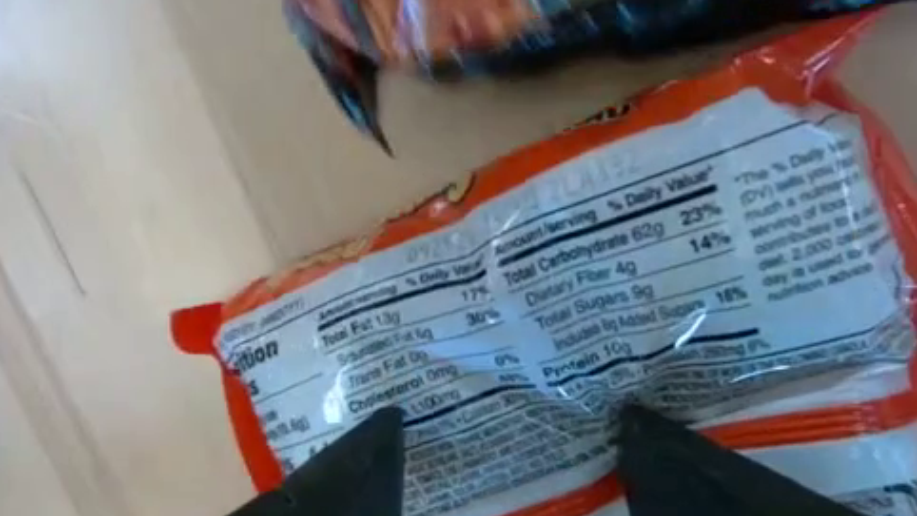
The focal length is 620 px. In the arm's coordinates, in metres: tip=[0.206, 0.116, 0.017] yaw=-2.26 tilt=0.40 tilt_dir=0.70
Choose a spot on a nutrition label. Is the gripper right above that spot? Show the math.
Nutrition label: at (617, 313)
Spot straight below the gripper: (521, 435)
Gap right in the picture: about 0.015 m
Gap up in the picture: about 0.024 m
Picture right, in the arm's axes = (cos(yaw), sin(yaw)) = (cos(-2.26), sin(-2.26)) = (-0.636, -0.772)
Picture up, in the arm's axes = (-sin(yaw), cos(yaw)) = (0.772, -0.636)
Move = gap right * picture right + gap up * picture up = 0.015 * (-0.636, -0.772) + 0.024 * (0.772, -0.636) = (0.009, -0.027) m
Goal = tip + move = (0.206, 0.116) + (0.009, -0.027) = (0.215, 0.089) m
Distance to move = sqrt(0.009^2 + (-0.027)^2) = 0.028 m
Lined up (within 0.02 m)? 0.028 >= 0.02, so no
